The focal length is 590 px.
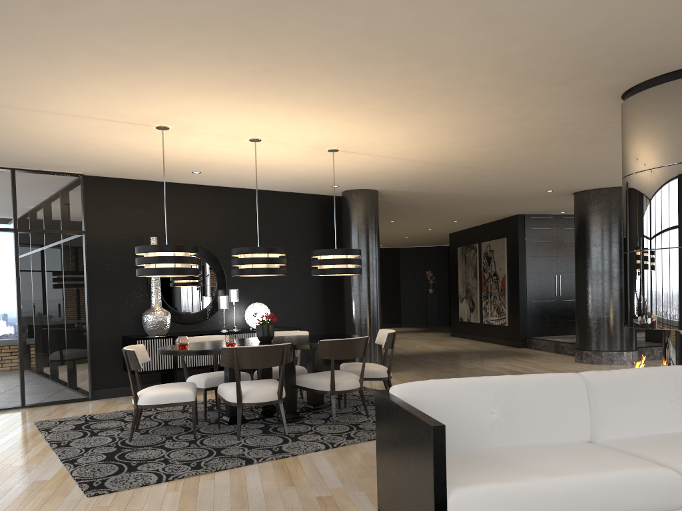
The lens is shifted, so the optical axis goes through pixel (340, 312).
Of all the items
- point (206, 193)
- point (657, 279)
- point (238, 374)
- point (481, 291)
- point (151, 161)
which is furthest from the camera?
point (481, 291)

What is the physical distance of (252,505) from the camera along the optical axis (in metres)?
3.43

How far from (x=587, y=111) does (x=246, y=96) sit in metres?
2.91

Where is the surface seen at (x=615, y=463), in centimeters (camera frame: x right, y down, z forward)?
(110, 61, 235)

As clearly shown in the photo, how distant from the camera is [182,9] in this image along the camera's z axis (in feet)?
10.1

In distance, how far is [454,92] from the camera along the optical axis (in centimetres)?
449

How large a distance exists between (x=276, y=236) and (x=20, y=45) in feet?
17.0

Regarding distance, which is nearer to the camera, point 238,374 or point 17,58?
point 17,58

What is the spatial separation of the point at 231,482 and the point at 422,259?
16.7 metres

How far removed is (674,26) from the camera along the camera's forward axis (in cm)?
346

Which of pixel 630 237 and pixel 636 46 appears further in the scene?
pixel 630 237

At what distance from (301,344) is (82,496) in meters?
2.25

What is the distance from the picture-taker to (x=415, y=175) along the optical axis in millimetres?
7666

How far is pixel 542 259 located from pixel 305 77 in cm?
910

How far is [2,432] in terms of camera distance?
551 cm

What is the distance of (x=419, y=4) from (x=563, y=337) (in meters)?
9.90

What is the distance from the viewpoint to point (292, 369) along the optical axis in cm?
562

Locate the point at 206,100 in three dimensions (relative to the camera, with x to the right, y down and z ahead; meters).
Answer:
(-1.04, -1.63, 4.54)

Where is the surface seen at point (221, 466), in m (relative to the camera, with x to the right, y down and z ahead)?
(-0.85, 1.10, 4.17)

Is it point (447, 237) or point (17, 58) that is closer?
point (17, 58)

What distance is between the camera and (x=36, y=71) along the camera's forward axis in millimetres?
3868

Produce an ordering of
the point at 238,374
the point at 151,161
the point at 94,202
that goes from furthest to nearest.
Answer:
the point at 94,202, the point at 151,161, the point at 238,374

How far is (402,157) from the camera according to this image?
261 inches
